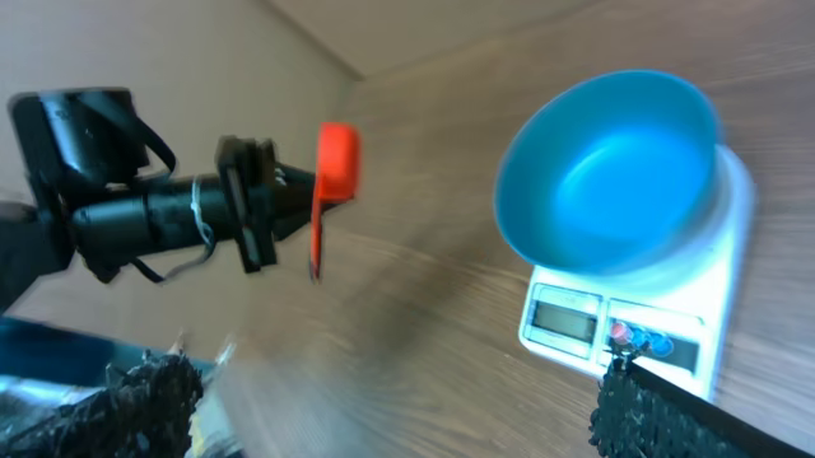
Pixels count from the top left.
Which way should the white scale at (666,299) slide to reach the farther side edge of the photo, right or left? Answer: left
If only the left half of the picture were blacked out, would the white scale at (666,299) be mostly blacked out too? Answer: no
